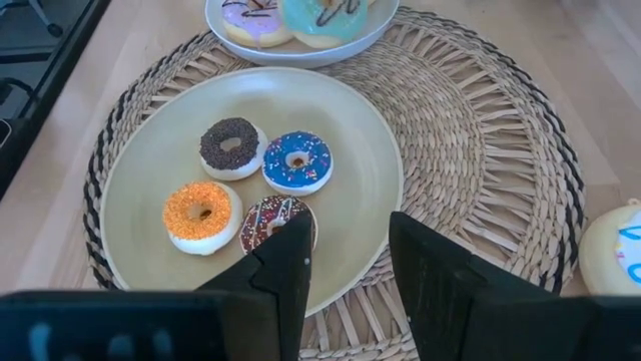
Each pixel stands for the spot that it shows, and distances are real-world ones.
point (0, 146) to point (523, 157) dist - 0.418m
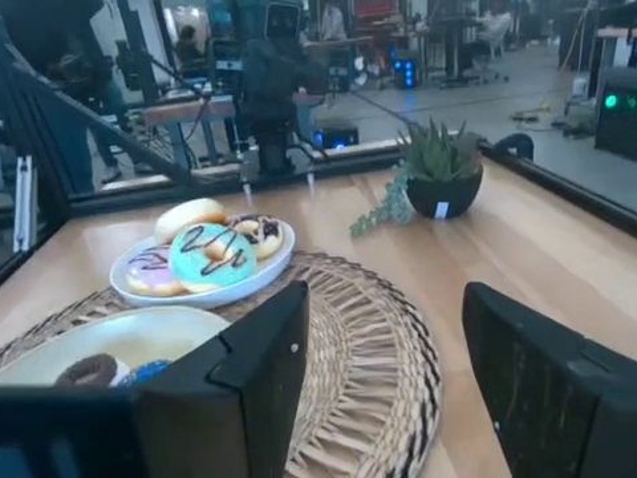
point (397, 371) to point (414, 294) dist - 0.104m
